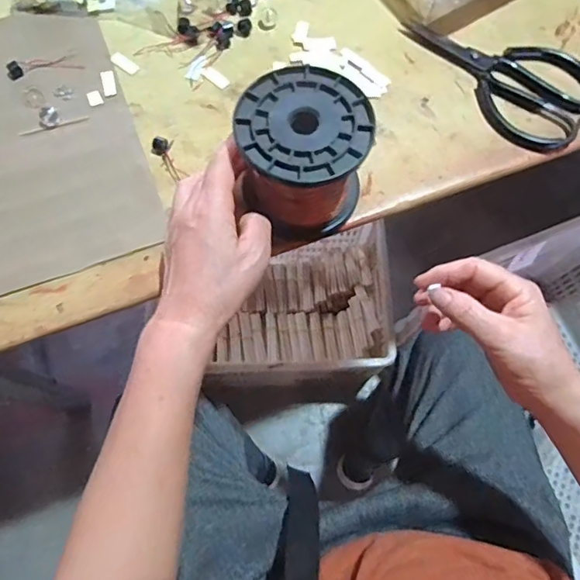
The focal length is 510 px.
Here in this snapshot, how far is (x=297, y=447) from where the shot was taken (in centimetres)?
107.4

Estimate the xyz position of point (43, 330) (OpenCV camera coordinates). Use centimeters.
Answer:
(-18.7, 3.1, 38.5)

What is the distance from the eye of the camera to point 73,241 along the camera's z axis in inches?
16.36

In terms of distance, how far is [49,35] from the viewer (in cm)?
47.9

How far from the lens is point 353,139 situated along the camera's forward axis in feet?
1.142

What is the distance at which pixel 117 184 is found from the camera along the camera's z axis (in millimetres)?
432

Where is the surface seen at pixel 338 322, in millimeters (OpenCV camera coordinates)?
(95, 65, 999)

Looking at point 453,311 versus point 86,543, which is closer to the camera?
point 86,543

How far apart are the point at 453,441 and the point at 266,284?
0.533 m

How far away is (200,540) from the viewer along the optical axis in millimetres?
514

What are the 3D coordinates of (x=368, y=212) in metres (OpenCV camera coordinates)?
(0.066, -0.065, 0.426)

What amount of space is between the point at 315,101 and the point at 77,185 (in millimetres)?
218

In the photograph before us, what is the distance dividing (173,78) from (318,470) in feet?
2.699

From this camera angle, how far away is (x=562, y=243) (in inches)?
44.63

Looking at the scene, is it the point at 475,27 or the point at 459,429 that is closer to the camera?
the point at 475,27

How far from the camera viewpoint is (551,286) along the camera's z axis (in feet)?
3.941

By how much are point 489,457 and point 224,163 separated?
1.395 ft

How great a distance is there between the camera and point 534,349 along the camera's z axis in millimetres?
352

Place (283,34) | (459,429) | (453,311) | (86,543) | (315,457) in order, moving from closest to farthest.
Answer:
(86,543)
(453,311)
(283,34)
(459,429)
(315,457)

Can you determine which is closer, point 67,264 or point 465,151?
point 67,264

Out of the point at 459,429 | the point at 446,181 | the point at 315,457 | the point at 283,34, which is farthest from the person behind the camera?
the point at 315,457

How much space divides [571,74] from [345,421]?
0.790 meters

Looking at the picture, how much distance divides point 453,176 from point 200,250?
0.236 metres
